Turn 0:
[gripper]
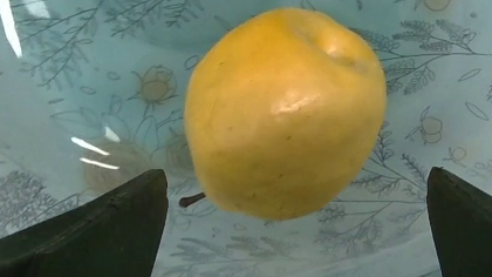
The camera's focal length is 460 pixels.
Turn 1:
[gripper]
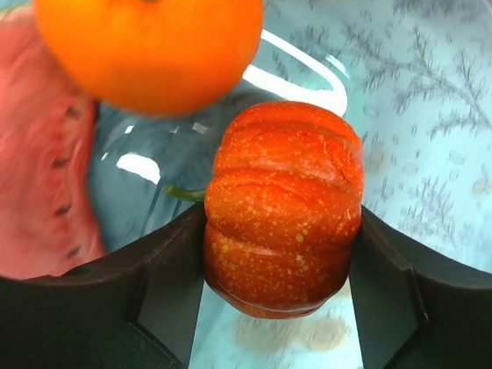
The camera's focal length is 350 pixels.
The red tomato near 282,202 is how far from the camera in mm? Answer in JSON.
{"result_mm": 99}

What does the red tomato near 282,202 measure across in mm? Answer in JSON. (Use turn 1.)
{"result_mm": 50}

